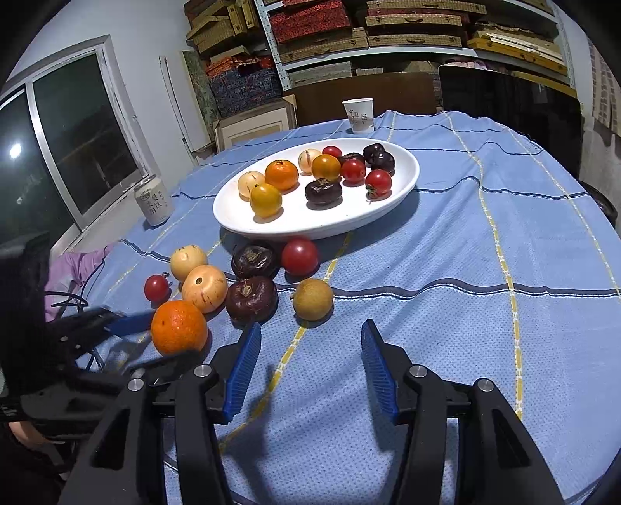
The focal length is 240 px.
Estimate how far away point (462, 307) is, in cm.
13.9
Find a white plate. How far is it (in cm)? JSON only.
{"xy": [294, 202], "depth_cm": 28.5}
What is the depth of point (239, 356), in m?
0.088
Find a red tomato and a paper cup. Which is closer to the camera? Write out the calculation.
Red tomato: at (300, 255), depth: about 19.0 cm
Paper cup: at (359, 109), depth: about 45.3 cm
Comparison: 19.0 < 45.3
Closer: red tomato
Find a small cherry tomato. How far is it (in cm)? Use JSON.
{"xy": [354, 169], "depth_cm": 27.1}
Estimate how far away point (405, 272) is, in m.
0.173
